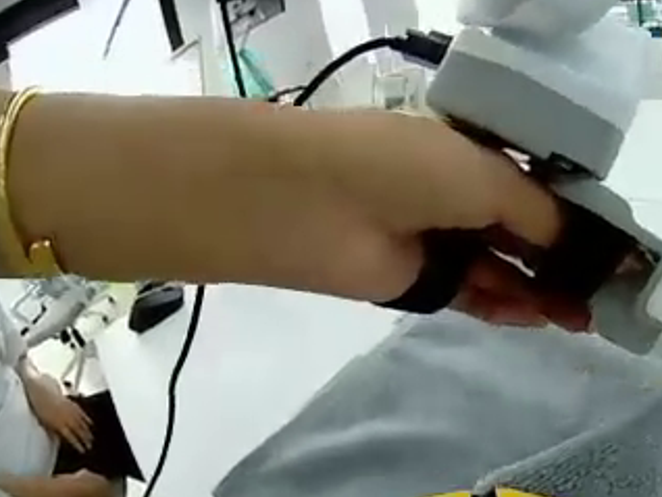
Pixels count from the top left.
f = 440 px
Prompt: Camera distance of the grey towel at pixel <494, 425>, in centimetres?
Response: 24.2 centimetres

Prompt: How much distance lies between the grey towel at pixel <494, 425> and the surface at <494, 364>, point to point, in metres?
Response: 0.056 metres

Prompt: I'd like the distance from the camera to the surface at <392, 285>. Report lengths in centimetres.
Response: 14.3 centimetres

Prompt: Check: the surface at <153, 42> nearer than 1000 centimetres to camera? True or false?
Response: true

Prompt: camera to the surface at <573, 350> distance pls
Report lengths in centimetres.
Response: 26.6 centimetres

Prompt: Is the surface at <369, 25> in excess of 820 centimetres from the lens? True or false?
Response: false

